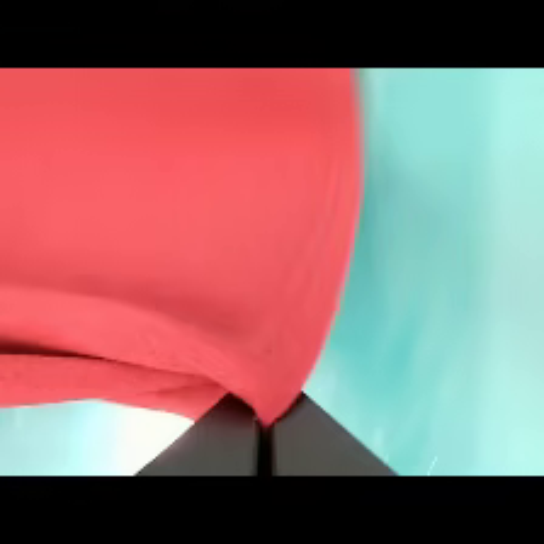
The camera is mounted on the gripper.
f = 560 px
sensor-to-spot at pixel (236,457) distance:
11 centimetres
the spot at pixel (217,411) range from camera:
13 centimetres
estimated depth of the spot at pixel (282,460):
12 centimetres
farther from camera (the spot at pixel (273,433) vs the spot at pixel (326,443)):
the spot at pixel (273,433)
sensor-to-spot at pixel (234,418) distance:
13 centimetres
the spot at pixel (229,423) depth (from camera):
13 centimetres
